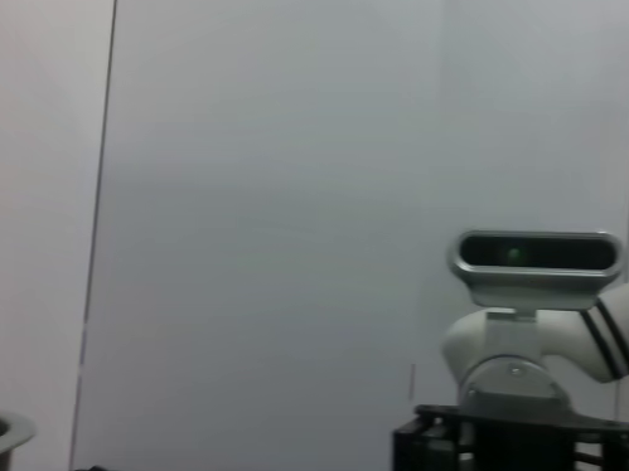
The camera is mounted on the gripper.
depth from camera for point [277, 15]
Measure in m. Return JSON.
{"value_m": 0.922}
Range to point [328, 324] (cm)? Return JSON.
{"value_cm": 89.4}
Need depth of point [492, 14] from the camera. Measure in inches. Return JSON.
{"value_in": 35.9}
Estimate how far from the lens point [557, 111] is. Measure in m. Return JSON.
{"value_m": 0.898}
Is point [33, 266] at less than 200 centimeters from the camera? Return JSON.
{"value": true}
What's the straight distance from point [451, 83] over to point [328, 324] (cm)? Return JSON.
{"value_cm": 31.9}
